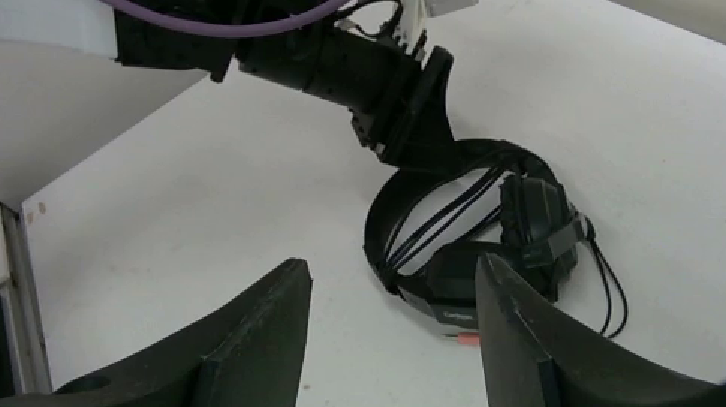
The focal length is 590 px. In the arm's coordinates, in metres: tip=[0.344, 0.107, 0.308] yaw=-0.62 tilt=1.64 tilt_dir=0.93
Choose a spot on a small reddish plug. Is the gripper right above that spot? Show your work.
Small reddish plug: pixel (463, 340)
Going straight down, the gripper lands: below the picture
Offset right in the picture ≈ -0.040 m
Offset up in the picture ≈ 0.144 m
Picture right, in the arm's axes = (cos(yaw), sin(yaw)) = (cos(-0.62), sin(-0.62)) = (0.814, -0.581)
Picture up, in the arm's axes = (-sin(yaw), cos(yaw)) = (0.581, 0.814)
Move = offset right × picture right + offset up × picture up = -0.040 × (0.814, -0.581) + 0.144 × (0.581, 0.814) = (0.051, 0.140) m
Target = tip + move = (0.344, 0.107) + (0.051, 0.140) = (0.395, 0.247) m
Length of the move = √(0.051² + 0.140²) = 0.149 m
Lined up (within 0.02 m)? 0.149 ≥ 0.02, so no
